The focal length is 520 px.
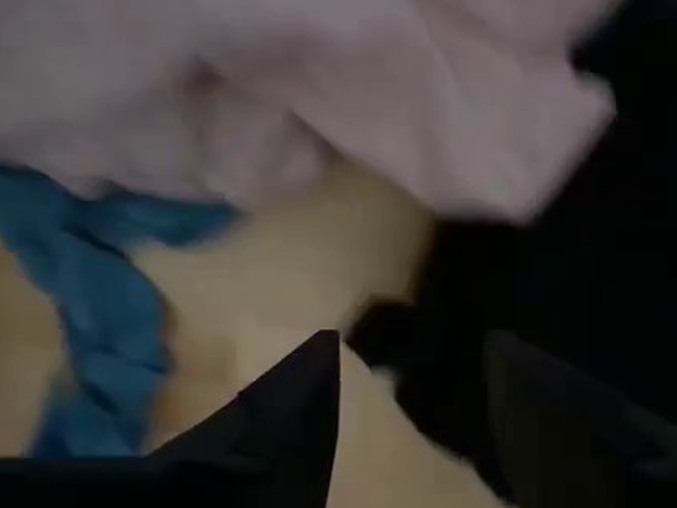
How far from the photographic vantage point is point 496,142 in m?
0.254

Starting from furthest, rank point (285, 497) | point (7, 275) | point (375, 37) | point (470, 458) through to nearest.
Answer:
point (7, 275)
point (470, 458)
point (375, 37)
point (285, 497)

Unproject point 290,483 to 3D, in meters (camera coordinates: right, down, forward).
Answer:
(-0.006, 0.028, 0.064)

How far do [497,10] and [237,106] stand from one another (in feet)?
0.476

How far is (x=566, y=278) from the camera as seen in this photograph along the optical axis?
10.63 inches

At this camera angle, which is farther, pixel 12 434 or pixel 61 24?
pixel 12 434

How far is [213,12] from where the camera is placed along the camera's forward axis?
0.757 feet

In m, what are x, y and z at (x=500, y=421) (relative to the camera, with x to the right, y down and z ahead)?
(0.029, 0.030, 0.093)

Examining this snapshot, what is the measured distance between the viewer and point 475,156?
257 millimetres

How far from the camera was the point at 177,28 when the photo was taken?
23.9 centimetres

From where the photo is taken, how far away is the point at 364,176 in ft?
1.101

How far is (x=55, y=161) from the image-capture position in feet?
0.929

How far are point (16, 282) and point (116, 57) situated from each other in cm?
19.0

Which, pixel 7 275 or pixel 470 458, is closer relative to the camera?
pixel 470 458

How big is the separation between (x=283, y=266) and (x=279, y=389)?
267 millimetres

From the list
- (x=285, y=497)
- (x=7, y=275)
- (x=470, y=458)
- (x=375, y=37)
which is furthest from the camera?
(x=7, y=275)

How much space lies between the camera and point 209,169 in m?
0.293

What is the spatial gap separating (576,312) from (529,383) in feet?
0.703

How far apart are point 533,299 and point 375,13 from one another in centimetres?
16.3

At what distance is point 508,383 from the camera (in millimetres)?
88

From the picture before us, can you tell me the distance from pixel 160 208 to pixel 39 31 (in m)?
0.105

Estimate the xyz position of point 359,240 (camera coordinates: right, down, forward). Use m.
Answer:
(0.014, -0.009, 0.337)

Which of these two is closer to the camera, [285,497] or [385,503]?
[285,497]
